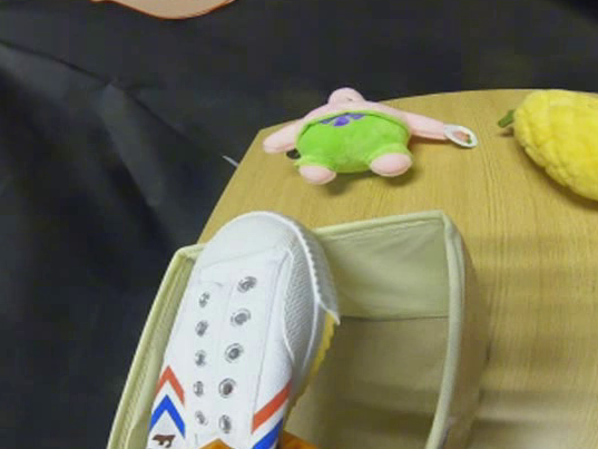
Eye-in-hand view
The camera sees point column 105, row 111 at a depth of 763 millimetres.
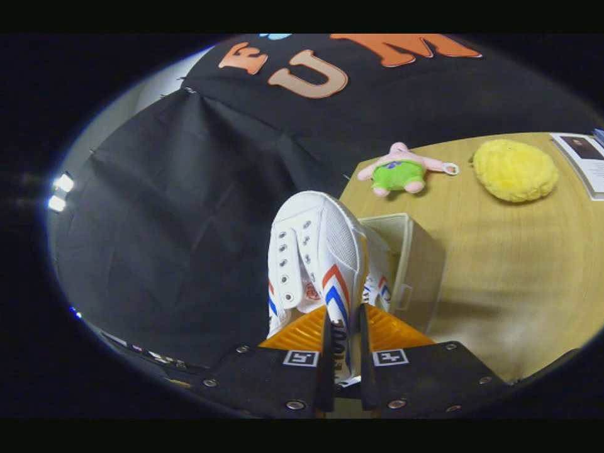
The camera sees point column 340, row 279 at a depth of 115 millimetres.
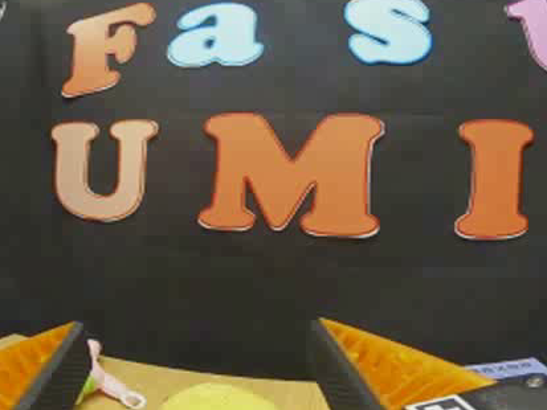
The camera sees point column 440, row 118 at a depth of 744 millimetres.
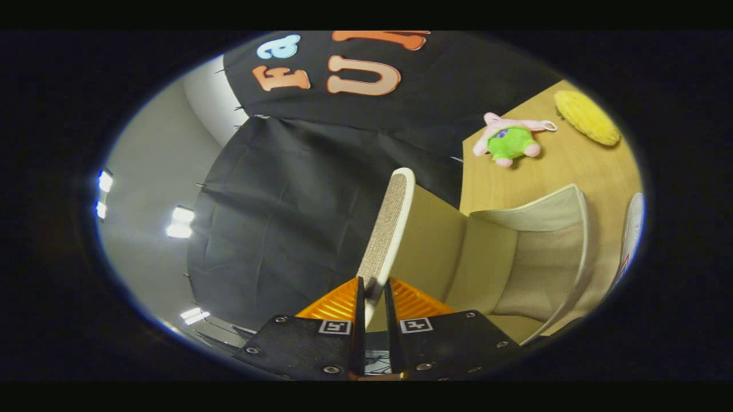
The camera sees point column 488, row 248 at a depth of 255 millimetres.
